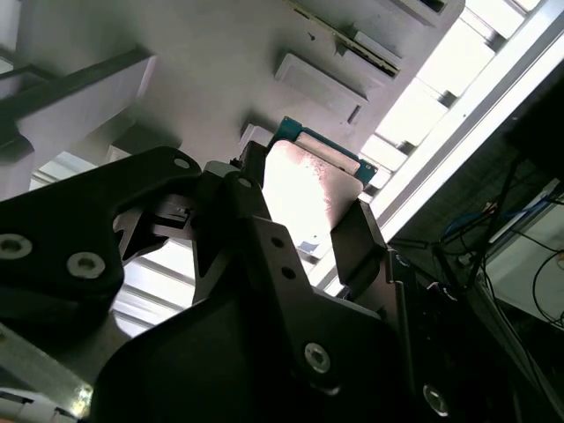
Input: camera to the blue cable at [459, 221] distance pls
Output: The picture puts the blue cable at [459, 221] at a depth of 1234 mm.
